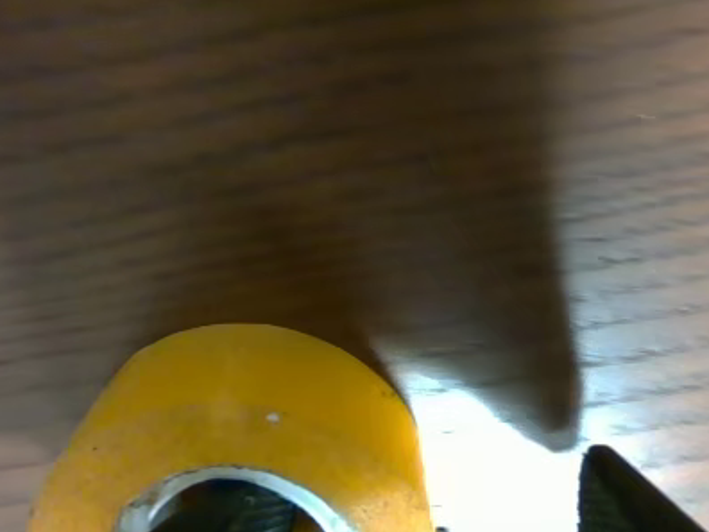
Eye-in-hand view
What distance separates the roll located at (256, 421) from the camera?
2.9 inches
Pixel (251, 111) — depth?
2.9 inches
what is distance of pixel (15, 301) to the camera
3.4 inches
